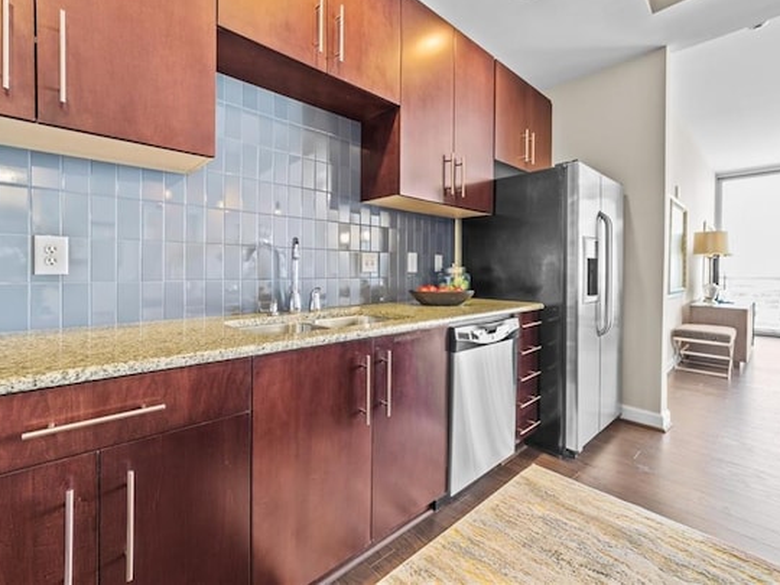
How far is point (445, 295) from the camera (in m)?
2.115
